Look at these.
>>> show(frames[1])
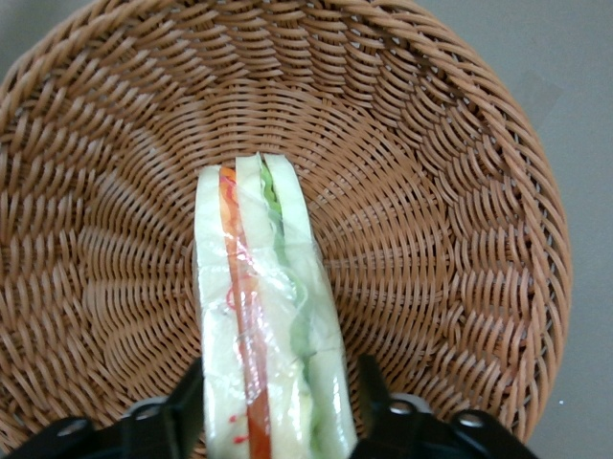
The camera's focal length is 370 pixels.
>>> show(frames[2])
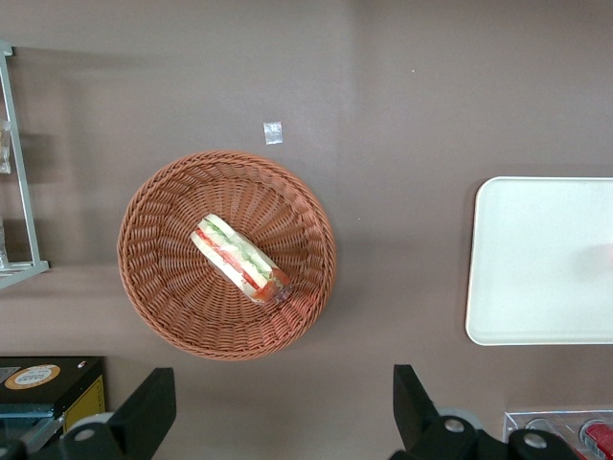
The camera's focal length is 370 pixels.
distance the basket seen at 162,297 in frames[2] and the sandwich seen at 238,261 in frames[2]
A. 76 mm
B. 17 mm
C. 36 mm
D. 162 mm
D
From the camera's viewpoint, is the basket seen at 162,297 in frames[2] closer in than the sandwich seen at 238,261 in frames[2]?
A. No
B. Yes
A
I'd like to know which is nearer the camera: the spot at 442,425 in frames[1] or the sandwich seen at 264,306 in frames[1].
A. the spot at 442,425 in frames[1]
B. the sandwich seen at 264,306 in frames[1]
A
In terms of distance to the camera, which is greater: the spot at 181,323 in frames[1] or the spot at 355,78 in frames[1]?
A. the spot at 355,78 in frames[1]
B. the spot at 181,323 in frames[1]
B
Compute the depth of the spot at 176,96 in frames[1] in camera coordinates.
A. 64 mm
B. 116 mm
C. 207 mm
C
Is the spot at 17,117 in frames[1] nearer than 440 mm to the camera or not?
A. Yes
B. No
A
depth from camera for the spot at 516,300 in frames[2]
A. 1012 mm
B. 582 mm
B
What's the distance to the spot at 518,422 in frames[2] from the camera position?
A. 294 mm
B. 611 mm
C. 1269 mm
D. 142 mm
B
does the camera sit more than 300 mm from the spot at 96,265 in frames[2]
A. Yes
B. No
A
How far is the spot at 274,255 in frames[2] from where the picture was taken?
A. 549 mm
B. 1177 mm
A
